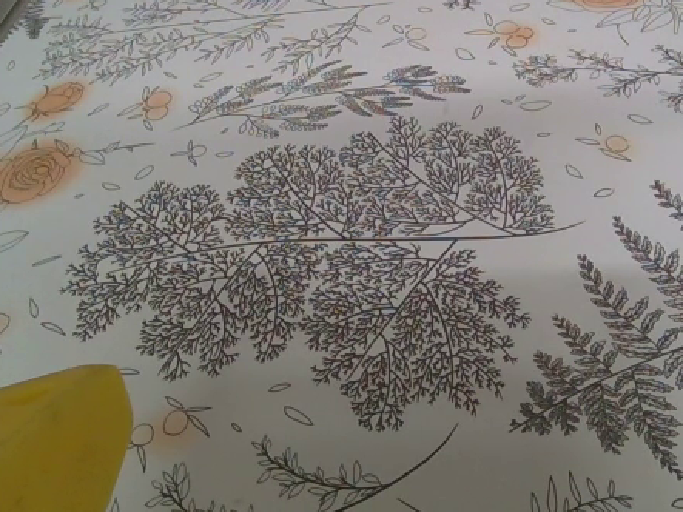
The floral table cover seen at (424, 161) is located 11.9 centimetres from the end effector's fingertips.
